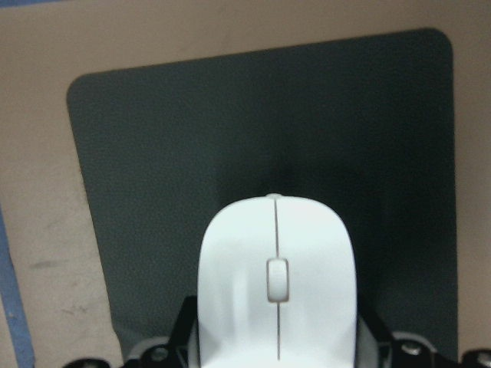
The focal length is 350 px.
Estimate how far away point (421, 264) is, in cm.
16.5
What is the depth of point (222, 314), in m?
0.129
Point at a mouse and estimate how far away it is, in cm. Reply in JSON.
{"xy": [277, 275], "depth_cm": 12.7}
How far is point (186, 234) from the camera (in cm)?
16.5
